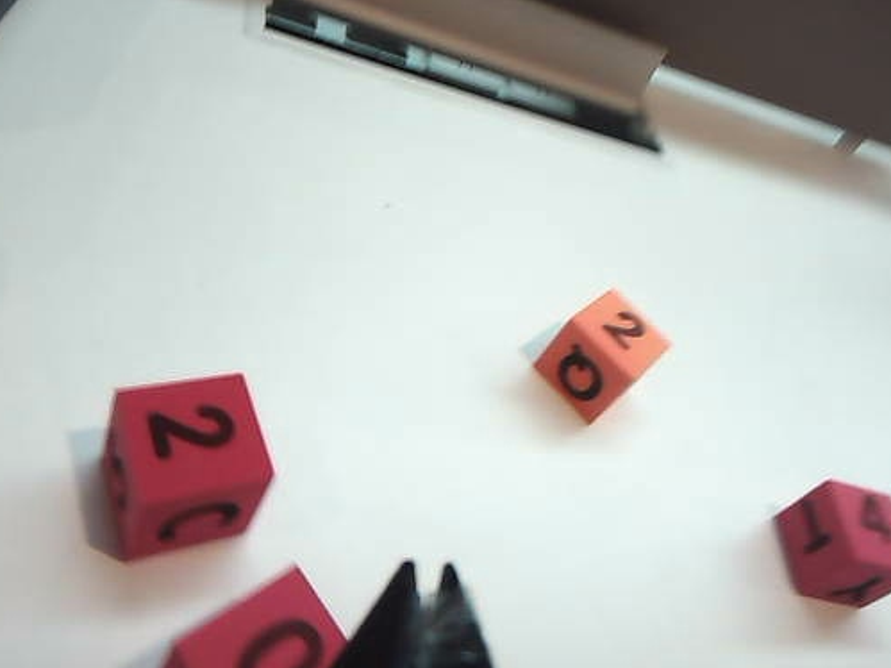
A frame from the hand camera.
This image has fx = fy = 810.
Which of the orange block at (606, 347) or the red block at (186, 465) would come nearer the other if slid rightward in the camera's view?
the red block
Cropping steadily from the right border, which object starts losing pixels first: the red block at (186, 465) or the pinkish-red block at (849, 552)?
the pinkish-red block
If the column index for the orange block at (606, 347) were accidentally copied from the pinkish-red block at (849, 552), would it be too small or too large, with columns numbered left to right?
too large
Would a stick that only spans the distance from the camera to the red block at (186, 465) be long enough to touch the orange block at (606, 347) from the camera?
no
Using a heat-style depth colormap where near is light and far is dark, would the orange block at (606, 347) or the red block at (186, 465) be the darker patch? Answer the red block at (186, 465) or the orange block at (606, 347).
the orange block
